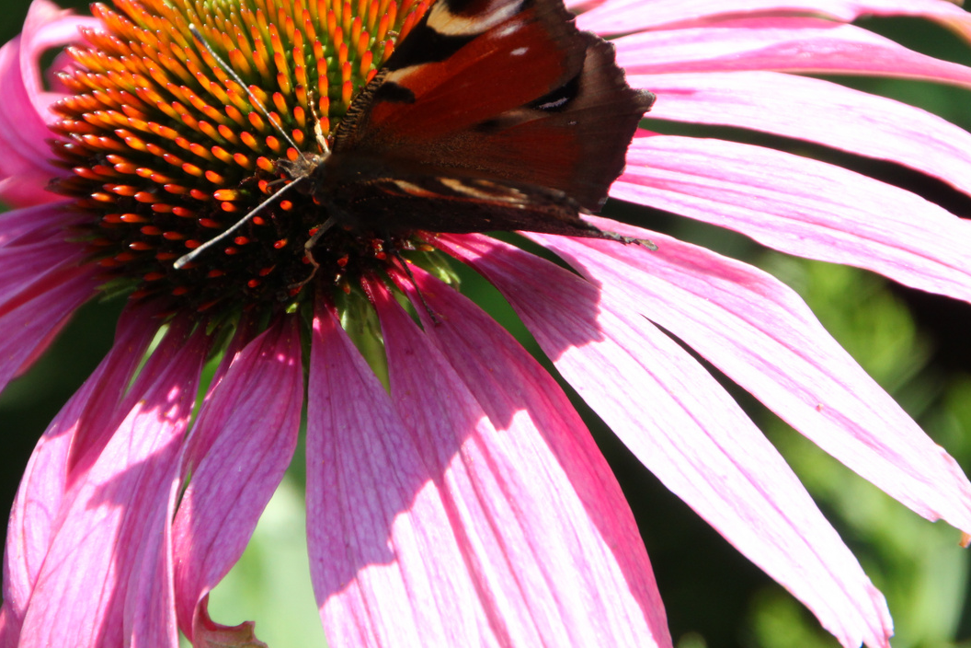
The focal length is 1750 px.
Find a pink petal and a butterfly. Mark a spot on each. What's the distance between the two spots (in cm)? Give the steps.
Pink petal: pixel (870, 60), depth ≈ 12.4 cm
Butterfly: pixel (477, 116), depth ≈ 11.9 cm
Gap across the image ≈ 2.8 cm
Depth gap = 12.4 − 11.9 = 0.5 cm
Total distance = √(gap across the image² + depth gap²) = √(2.8² + 0.5²) = 2.8 cm
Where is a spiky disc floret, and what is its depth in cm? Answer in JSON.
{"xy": [208, 121], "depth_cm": 13.6}
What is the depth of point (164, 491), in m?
0.12
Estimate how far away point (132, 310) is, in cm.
13.4
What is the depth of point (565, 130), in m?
0.12
